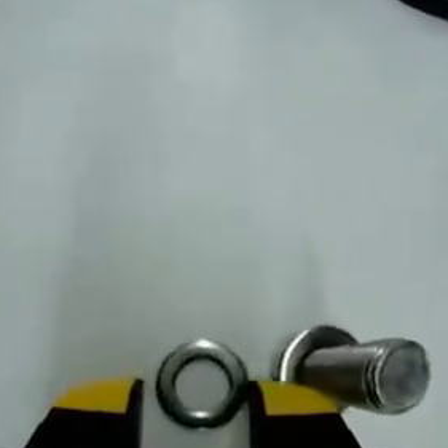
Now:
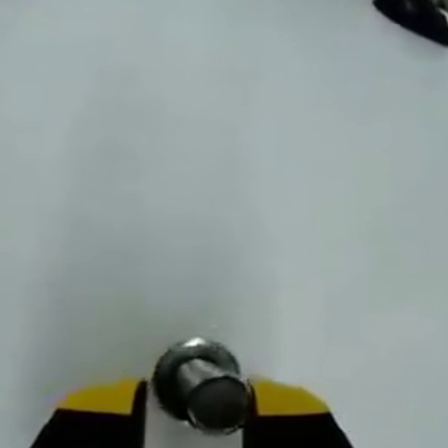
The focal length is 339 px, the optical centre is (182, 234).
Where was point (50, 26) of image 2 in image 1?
[76, 31]
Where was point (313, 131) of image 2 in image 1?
[365, 112]
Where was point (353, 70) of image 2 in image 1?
[384, 53]
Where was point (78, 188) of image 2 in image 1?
[143, 188]
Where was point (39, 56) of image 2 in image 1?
[70, 60]
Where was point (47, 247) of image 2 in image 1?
[116, 255]
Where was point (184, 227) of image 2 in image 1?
[265, 217]
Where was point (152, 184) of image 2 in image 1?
[223, 176]
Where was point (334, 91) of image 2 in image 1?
[373, 74]
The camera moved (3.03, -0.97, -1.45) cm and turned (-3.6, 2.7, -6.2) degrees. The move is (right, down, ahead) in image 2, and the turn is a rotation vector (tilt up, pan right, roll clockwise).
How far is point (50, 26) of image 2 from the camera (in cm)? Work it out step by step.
Match in image 1: (76, 31)
Lens distortion: too large to triangulate
Depth ≈ 20.3 cm
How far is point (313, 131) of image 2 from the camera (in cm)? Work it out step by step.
Match in image 1: (365, 112)
Lens distortion: too large to triangulate
Depth ≈ 18.7 cm
